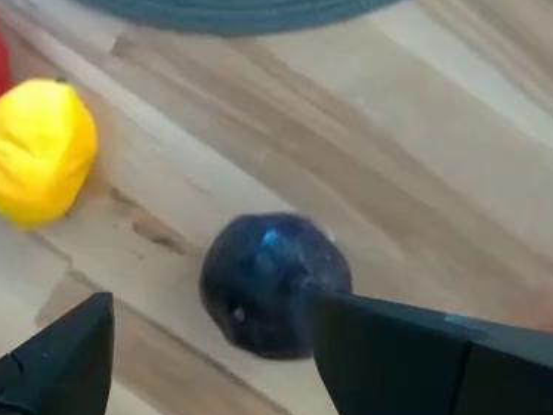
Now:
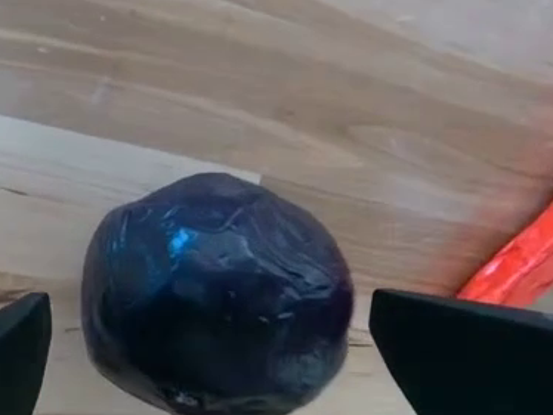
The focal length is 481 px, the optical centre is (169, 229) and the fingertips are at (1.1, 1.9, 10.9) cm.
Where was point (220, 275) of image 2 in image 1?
[282, 260]
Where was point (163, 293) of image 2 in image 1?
[250, 259]
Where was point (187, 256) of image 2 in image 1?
[270, 245]
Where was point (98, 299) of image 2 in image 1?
[216, 256]
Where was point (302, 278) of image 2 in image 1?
[319, 276]
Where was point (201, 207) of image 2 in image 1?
[286, 226]
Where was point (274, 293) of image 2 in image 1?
[303, 276]
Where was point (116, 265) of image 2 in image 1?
[233, 238]
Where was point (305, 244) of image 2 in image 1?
[330, 262]
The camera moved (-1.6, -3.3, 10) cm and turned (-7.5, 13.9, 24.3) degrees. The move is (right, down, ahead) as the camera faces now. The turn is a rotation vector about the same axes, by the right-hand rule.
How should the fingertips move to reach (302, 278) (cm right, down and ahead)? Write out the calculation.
In image 1: (319, 276)
Lens distortion: small
With the camera's turn undone = (319, 276) rotated by (7.5, -13.9, -24.3) degrees = (194, 175)
Shift in x = 194 - 302 = -108 px
Pixels from centre = 194 - 169 = 25 px
Depth = (focal length * move right - pixels from centre * move ahead) / shift = (481 * (-1.6) - 25 * 10) / (-108) = (-769.6 - 250) / (-108) = -1019.6 / (-108) = 9.4 cm
Right of the camera = (x - centre x) * depth / focal length = (302 - 169) * 9.4 / 481 = 2.6 cm
Down from the camera = (y - centre y) * depth / focal length = (278 - 229) * 9.4 / 481 = 1.0 cm
From the fingertips = (right, down, depth) - fingertips = (2.6, 1.0, 9.4) - (1.1, 1.9, 10.9) = (1.5, -0.9, -1.5) cm
Is that point where the fingertips would close? maybe
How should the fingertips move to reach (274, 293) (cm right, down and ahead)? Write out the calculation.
In image 1: (303, 276)
Lens distortion: small
With the camera's turn undone = (303, 276) rotated by (7.5, -13.9, -24.3) degrees = (180, 181)
Shift in y = 181 - 293 = -112 px
Pixels from centre = 181 - 229 = -48 px
Depth = (focal length * move down - pixels from centre * move ahead) / shift = (481 * (-3.3) - (-48) * 10) / (-112) = (-1587.3 - (-480)) / (-112) = -1107.3 / (-112) = 9.9 cm
Right of the camera = (x - centre x) * depth / focal length = (274 - 169) * 9.9 / 481 = 2.2 cm
Down from the camera = (y - centre y) * depth / focal length = (293 - 229) * 9.9 / 481 = 1.3 cm
From the fingertips = (right, down, depth) - fingertips = (2.2, 1.3, 9.9) - (1.1, 1.9, 10.9) = (1.1, -0.6, -1.0) cm
Is that point where the fingertips would close? yes
